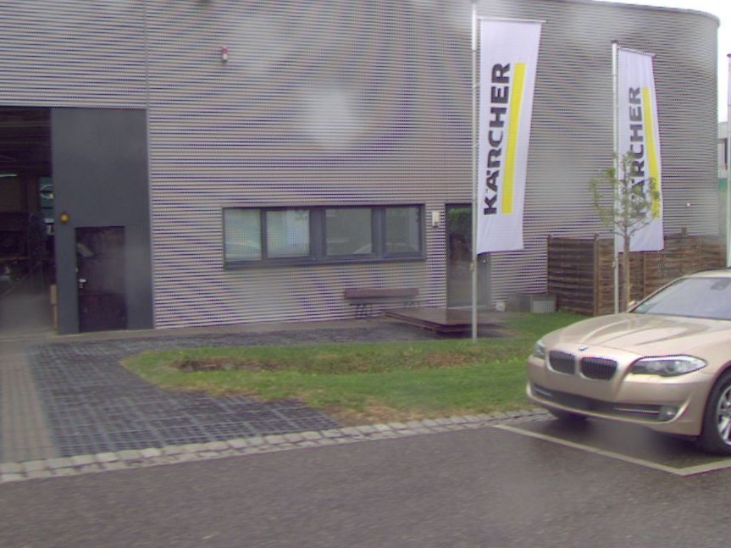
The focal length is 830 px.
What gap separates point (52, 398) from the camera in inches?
317

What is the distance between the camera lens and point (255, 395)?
8300 millimetres

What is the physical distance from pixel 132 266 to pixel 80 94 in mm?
3532

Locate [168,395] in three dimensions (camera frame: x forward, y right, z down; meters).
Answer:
(8.54, -2.02, 1.19)

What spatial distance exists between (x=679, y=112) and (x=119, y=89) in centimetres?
1518

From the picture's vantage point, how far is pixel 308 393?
8.11m

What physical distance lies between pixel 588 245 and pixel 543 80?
15.3 feet

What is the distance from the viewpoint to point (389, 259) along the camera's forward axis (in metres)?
20.0

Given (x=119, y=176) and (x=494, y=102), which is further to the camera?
(x=119, y=176)

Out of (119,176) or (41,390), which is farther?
(119,176)

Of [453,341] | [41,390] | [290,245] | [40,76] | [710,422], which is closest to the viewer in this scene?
[710,422]

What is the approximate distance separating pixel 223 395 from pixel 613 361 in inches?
149

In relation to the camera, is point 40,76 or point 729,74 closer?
point 40,76

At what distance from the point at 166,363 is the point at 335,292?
916 cm

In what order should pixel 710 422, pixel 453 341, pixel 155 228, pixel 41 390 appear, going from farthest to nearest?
pixel 155 228
pixel 453 341
pixel 41 390
pixel 710 422

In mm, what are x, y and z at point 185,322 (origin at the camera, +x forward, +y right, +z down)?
(17695, -3817, 981)

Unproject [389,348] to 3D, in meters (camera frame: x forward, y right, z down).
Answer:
(13.65, 0.38, 1.17)

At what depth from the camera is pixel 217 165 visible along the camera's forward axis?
18113 millimetres

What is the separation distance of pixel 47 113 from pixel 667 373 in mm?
17111

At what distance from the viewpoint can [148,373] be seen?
955 centimetres

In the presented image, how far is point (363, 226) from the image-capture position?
19.8 m

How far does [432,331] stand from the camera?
15.8m

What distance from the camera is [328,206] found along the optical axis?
1944cm
